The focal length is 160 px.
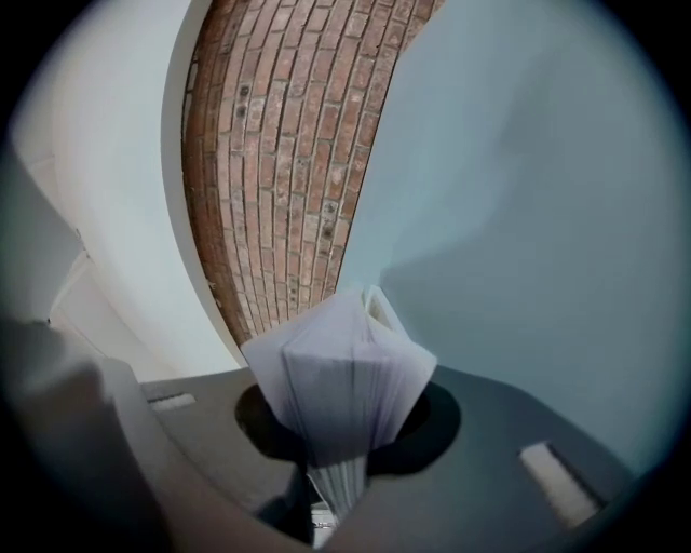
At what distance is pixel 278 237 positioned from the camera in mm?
590

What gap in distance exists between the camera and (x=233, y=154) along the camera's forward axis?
39.8cm

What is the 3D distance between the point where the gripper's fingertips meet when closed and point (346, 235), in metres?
0.529

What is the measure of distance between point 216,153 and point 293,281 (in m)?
0.584

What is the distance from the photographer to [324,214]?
1.799 ft

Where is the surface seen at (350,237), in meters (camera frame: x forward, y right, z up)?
(0.583, 0.000, 0.126)

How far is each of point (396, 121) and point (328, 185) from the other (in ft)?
0.962

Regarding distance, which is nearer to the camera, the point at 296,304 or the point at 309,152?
the point at 309,152

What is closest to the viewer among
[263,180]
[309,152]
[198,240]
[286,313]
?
[309,152]

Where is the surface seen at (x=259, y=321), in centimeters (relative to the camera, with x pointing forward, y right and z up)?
(90.7, -55.2, -29.9)

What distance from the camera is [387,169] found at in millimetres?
278

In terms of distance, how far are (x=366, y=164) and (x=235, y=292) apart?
2.748ft

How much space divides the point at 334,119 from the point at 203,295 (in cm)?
89.8

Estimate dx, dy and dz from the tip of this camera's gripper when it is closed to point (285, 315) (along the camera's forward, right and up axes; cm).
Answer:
(77.2, -35.9, -19.4)

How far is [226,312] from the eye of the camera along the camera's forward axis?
0.856 meters

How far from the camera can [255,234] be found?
0.579 m

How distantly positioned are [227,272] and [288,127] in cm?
66.3

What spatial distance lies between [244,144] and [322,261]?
507 millimetres

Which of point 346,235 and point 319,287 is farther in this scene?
point 319,287

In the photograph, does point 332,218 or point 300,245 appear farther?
point 300,245

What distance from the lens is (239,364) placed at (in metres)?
1.069

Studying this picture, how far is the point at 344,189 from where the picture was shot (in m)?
0.500

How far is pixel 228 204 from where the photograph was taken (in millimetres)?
495

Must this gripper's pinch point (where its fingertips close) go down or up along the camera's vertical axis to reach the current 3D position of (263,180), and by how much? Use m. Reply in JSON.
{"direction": "up", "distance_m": 0.353}

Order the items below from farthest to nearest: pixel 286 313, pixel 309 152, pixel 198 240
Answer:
1. pixel 286 313
2. pixel 198 240
3. pixel 309 152

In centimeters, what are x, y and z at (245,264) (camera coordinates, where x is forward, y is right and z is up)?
(65.7, -46.4, 3.6)
